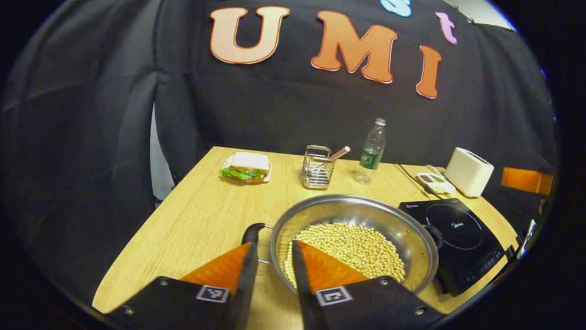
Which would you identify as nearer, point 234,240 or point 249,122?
point 234,240

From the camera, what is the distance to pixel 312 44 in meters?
0.59

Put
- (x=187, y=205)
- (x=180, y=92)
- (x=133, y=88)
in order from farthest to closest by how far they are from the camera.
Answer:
1. (x=180, y=92)
2. (x=133, y=88)
3. (x=187, y=205)

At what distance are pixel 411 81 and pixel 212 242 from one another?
37.52 inches

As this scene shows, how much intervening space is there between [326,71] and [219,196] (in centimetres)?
63.3

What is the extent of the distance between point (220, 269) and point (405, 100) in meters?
0.91

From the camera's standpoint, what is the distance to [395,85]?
66.9 cm

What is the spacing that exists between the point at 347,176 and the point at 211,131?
624 mm

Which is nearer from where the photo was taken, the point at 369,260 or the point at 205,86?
the point at 369,260

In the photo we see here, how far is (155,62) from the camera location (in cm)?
54.6

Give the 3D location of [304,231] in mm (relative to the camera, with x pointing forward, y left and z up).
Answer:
(323, -22, -136)

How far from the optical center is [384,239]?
315 millimetres

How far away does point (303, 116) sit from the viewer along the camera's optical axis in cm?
75.4

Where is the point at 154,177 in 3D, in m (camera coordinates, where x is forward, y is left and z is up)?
(0.853, 0.772, -0.098)

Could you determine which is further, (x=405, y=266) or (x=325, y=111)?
(x=325, y=111)

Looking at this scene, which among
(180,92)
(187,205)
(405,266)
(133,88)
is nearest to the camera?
(405,266)

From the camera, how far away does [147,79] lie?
55.5cm

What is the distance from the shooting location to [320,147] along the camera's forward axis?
1.775 feet

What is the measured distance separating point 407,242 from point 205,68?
930 mm

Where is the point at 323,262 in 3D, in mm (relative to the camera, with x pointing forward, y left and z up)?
(115, -23, -78)

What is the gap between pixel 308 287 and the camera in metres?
0.09

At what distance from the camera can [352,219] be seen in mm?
357

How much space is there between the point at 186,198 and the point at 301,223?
0.835 ft
